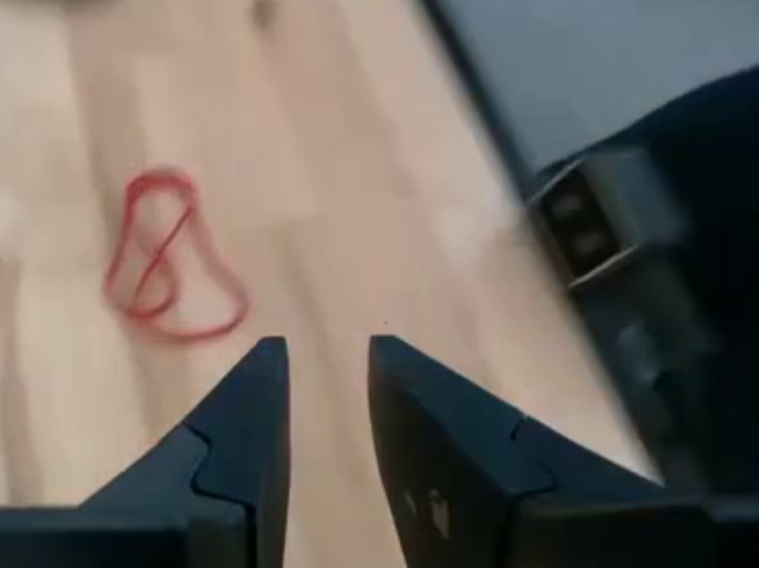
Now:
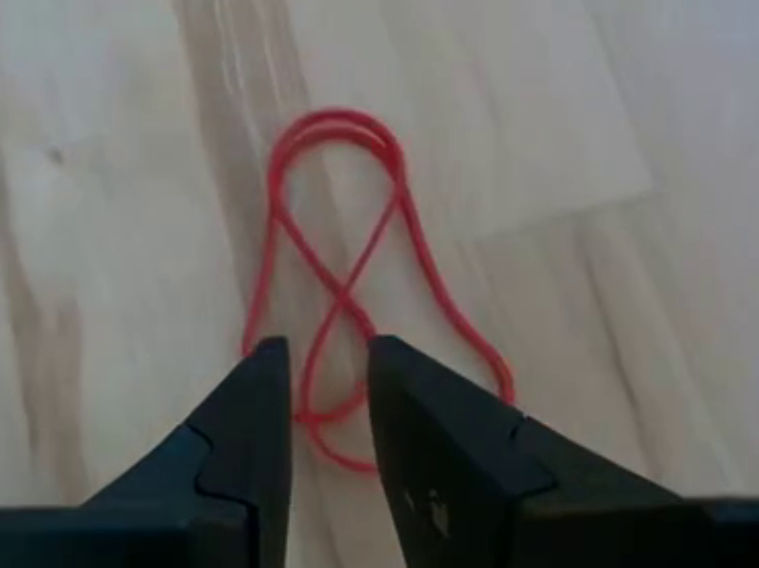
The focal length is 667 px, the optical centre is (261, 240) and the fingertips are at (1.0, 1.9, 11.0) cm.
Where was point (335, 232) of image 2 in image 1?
[158, 232]
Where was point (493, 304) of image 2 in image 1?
[242, 267]
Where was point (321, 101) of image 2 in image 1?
[155, 160]
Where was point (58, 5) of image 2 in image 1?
[18, 120]
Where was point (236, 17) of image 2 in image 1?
[110, 123]
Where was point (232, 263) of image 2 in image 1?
[103, 258]
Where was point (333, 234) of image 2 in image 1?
[157, 233]
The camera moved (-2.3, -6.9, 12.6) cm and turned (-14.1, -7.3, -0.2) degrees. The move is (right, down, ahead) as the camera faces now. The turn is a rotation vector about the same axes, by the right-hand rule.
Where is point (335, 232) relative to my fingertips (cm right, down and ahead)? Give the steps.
Same point in image 1: (158, 232)
Lens distortion: small
Corrected for the turn = (158, 232) rotated by (14.1, 7.3, 0.2) degrees = (243, 65)
Parallax in y = 65 - 232 = -167 px
Pixels from centre = 65 - 240 = -175 px
Depth = (focal length · move down - pixels from centre · move ahead) / parallax = (667 · (-6.9) - (-175) · 12.6) / (-167) = (-4602.3 - (-2205)) / (-167) = -2397.3 / (-167) = 14.4 cm
Right of the camera = (x - centre x) · depth / focal length = (335 - 261) · 14.4 / 667 = 1.6 cm
Down from the camera = (y - centre y) · depth / focal length = (232 - 240) · 14.4 / 667 = -0.2 cm
From the fingertips = (right, down, depth) - fingertips = (1.6, -0.2, 14.4) - (1.0, 1.9, 11.0) = (0.6, -2.1, 3.4) cm
If I closed now, would that point be between the fingertips? no
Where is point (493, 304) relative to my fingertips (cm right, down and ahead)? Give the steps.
Same point in image 1: (242, 267)
Lens distortion: small
Corrected for the turn = (242, 267) rotated by (14.1, 7.3, 0.2) degrees = (328, 100)
Parallax in y = 100 - 304 = -204 px
Pixels from centre = 100 - 240 = -140 px
Depth = (focal length · move down - pixels from centre · move ahead) / parallax = (667 · (-6.9) - (-140) · 12.6) / (-204) = (-4602.3 - (-1764)) / (-204) = -2838.3 / (-204) = 13.9 cm
Right of the camera = (x - centre x) · depth / focal length = (493 - 261) · 13.9 / 667 = 4.8 cm
Down from the camera = (y - centre y) · depth / focal length = (304 - 240) · 13.9 / 667 = 1.3 cm
From the fingertips = (right, down, depth) - fingertips = (4.8, 1.3, 13.9) - (1.0, 1.9, 11.0) = (3.8, -0.6, 2.9) cm
If I closed now, would that point be between the fingertips? no
